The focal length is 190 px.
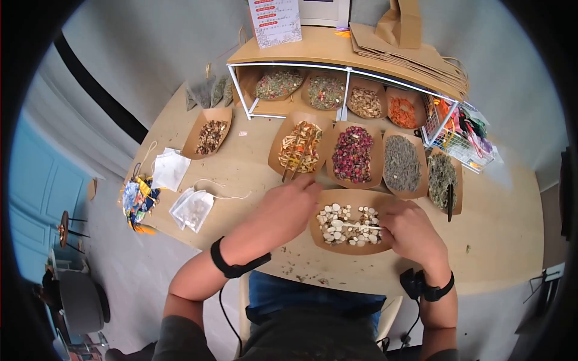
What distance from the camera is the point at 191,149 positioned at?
0.459 m

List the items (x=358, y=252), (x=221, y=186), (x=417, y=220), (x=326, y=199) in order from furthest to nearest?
(x=221, y=186)
(x=326, y=199)
(x=358, y=252)
(x=417, y=220)

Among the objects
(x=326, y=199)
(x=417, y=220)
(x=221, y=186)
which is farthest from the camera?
(x=221, y=186)

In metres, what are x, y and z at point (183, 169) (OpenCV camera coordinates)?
(-0.293, -0.066, 0.439)

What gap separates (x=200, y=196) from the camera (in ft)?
1.259

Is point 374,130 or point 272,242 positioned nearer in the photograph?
point 272,242

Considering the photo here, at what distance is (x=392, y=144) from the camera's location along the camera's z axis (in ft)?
1.280

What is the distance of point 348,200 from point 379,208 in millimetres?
68

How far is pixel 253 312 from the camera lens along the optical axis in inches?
17.22

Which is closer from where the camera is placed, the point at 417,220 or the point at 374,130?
the point at 417,220

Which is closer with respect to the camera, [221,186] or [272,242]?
[272,242]

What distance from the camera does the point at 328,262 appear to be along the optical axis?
0.336m

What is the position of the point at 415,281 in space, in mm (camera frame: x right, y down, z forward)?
(220, 155, 247)

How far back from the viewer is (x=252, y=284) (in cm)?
48.6

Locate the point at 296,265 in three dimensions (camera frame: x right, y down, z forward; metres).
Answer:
(0.009, 0.139, 0.341)

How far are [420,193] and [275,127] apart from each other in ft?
1.279

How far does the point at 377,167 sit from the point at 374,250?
0.175 meters

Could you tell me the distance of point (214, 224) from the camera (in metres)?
0.385

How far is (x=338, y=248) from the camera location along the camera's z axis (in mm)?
335

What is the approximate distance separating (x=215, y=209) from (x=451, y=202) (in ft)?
1.799

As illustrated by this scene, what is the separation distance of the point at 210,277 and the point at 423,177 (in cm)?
47.8

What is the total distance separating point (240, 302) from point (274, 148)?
0.492 meters

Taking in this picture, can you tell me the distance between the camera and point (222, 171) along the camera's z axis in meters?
0.429
